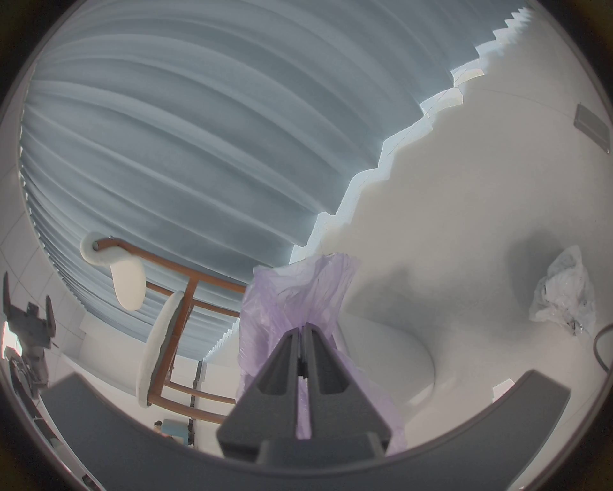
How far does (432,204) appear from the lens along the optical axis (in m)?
0.313

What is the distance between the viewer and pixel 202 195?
506 millimetres

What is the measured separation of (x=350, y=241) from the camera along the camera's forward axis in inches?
20.66

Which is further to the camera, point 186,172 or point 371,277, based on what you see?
point 186,172

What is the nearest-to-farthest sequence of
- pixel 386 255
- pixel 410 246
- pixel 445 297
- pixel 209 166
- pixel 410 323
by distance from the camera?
pixel 445 297 → pixel 410 323 → pixel 410 246 → pixel 386 255 → pixel 209 166

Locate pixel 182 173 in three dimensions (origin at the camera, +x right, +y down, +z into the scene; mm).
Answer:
(-432, -257, 462)

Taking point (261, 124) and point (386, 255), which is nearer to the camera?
point (386, 255)

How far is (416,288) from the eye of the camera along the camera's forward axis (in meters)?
0.283

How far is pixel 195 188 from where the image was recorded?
0.489m

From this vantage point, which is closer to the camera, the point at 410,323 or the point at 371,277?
the point at 410,323

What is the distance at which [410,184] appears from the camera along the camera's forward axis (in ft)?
1.272

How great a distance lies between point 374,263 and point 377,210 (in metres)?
0.171

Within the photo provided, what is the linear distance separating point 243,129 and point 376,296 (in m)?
0.590

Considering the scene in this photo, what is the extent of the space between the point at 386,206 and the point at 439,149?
0.227m

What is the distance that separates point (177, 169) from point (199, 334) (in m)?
1.663

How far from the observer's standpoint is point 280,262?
0.774m

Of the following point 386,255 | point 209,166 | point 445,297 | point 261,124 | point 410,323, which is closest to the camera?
point 445,297

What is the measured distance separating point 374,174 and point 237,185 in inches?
19.79

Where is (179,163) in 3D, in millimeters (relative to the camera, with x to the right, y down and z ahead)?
(-445, -292, 452)

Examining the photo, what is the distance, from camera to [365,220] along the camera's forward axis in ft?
1.640

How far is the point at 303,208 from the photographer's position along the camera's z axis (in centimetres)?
68.1

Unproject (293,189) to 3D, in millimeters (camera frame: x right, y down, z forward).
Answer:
(-43, -191, 529)

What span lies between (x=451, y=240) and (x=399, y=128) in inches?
16.93
